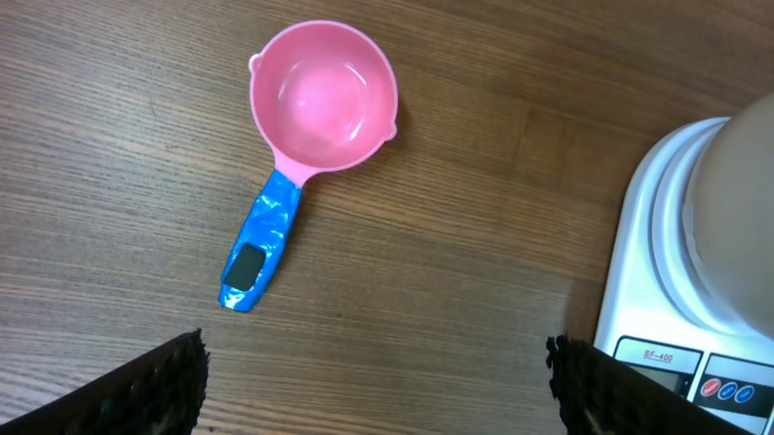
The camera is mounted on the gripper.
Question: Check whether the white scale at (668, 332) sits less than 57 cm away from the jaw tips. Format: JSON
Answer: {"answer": true}

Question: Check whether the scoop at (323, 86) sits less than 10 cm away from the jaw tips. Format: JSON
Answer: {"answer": false}

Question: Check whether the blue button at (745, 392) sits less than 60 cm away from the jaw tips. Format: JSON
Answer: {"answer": true}

